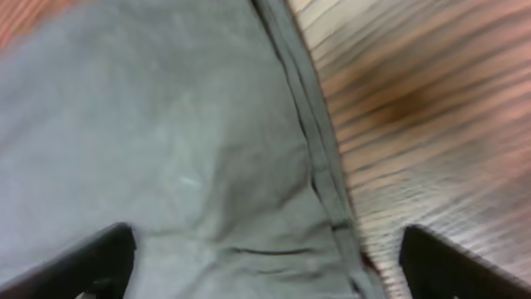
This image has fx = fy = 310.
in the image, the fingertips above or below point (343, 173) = below
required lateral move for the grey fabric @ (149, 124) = left
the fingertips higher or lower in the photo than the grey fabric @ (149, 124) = lower
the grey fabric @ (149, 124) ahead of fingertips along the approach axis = 3.3 inches
